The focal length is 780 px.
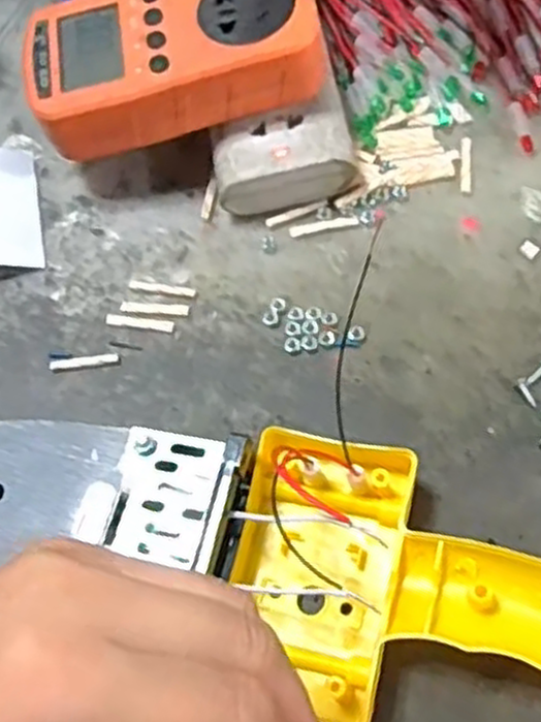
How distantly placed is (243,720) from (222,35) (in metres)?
0.284

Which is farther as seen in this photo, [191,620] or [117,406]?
[117,406]

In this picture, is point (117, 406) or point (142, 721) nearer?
point (142, 721)

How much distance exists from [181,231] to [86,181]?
58mm

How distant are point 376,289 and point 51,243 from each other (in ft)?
0.504

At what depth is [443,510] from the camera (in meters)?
0.302

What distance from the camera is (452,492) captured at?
0.307m

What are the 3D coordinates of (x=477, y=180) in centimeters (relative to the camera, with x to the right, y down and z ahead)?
(9.8, -8.5, 37.2)

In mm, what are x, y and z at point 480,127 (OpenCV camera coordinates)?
(102, -113, 384)

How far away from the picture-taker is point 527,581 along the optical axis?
26.3 centimetres

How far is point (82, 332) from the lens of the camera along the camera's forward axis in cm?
34.9

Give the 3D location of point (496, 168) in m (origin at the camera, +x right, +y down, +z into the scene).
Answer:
(0.107, -0.091, 0.375)

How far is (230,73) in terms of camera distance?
33.1 centimetres

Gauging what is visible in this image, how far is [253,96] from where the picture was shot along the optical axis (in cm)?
34.4

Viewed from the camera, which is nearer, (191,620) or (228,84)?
(191,620)

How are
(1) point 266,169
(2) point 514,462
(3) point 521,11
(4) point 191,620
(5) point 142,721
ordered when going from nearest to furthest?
(5) point 142,721, (4) point 191,620, (2) point 514,462, (1) point 266,169, (3) point 521,11

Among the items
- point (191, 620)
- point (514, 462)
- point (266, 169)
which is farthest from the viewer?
point (266, 169)

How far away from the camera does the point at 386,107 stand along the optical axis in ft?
1.265

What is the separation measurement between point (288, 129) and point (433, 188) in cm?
7.4

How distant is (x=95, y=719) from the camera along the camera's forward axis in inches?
5.37

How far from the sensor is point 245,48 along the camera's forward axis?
333 millimetres

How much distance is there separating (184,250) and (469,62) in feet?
0.576

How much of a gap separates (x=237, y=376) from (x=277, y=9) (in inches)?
6.09
